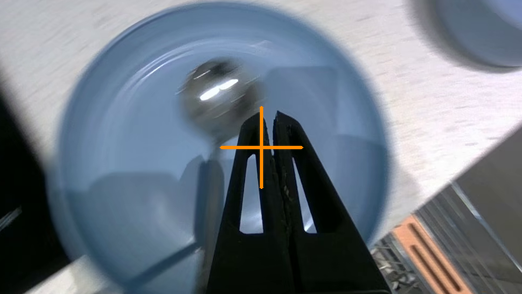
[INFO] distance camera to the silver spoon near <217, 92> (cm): 23
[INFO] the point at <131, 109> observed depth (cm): 23
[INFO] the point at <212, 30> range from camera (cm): 24
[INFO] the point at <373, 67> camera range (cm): 25
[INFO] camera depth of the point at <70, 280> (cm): 22
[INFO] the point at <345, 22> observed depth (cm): 26
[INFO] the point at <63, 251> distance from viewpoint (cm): 22
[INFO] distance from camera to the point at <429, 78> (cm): 25
